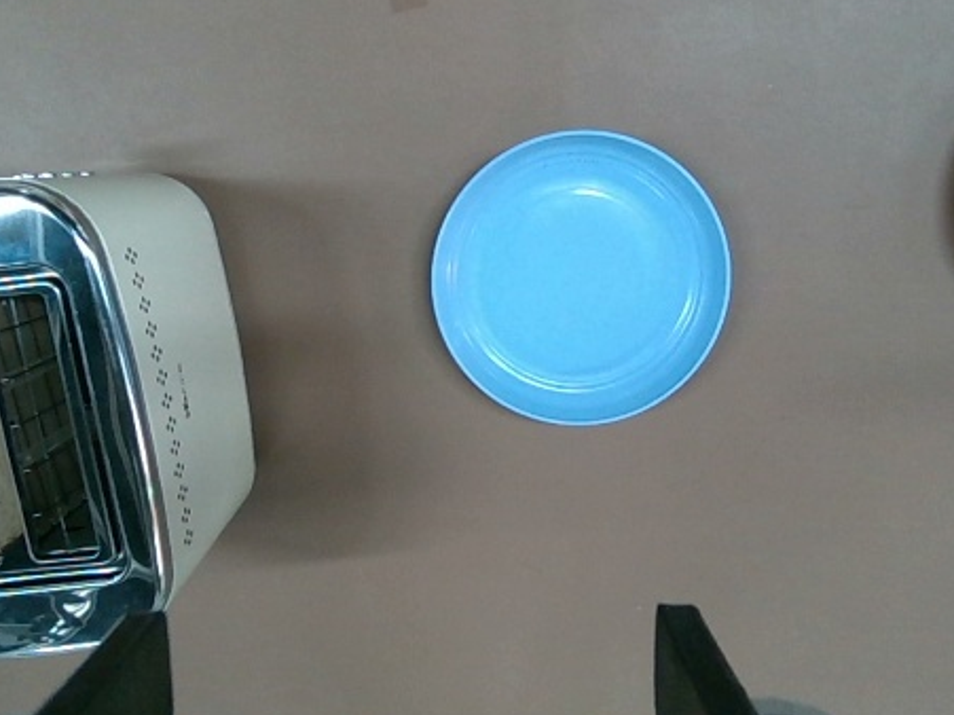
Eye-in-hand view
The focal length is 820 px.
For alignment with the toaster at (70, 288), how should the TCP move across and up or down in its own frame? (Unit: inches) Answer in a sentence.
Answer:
To line the gripper up with the toaster at (70, 288) in its own frame, it should move 7.2 inches left and 2.1 inches up.
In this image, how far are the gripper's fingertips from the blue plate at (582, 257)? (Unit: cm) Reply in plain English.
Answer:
Straight-line range from the fingertips to the blue plate at (582, 257): 41.4 centimetres.
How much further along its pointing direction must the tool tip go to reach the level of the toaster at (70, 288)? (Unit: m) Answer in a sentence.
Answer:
The forward distance from the fingertips along the gripper's axis to the toaster at (70, 288) is 0.235 metres.
